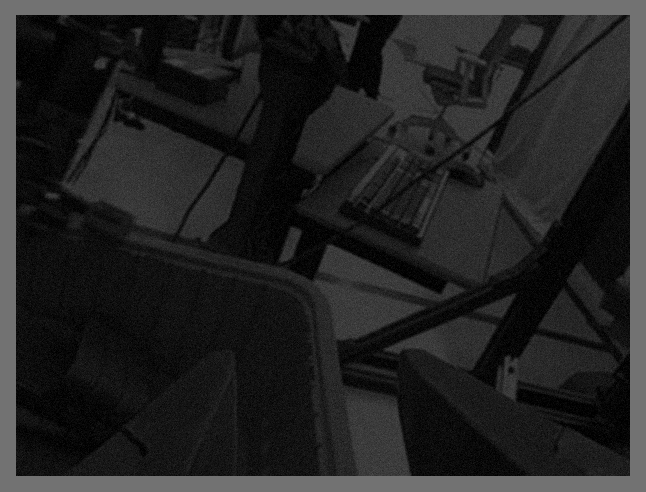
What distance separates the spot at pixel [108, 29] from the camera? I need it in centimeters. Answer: 43.1
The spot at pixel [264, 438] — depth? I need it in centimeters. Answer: 61.8
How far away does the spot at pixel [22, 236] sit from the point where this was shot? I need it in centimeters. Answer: 48.8
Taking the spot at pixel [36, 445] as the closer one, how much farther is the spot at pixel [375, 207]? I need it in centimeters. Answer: 67.6
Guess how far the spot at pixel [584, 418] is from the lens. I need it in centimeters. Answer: 96.5
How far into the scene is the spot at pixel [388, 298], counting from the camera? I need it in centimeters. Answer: 284.8
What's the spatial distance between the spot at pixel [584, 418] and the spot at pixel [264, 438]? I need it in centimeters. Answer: 56.7
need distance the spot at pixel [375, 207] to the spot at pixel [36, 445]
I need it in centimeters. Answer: 79.8
